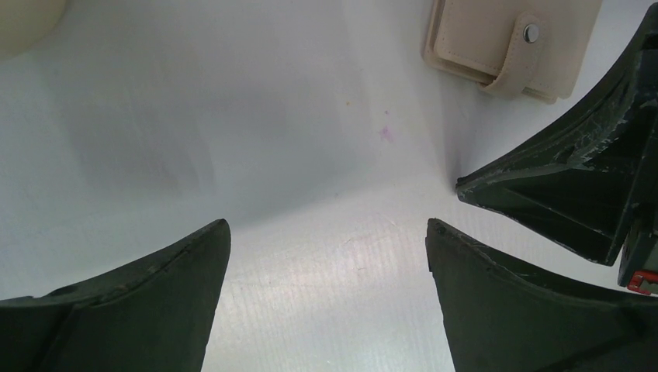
How far does the tan card holder at [508, 43] sit to either side of the jaws? [millimetres] -> right: 102 mm
How far should the end effector advance along its axis to be level with the tan card holder at [508, 43]? [millimetres] -> 99 mm
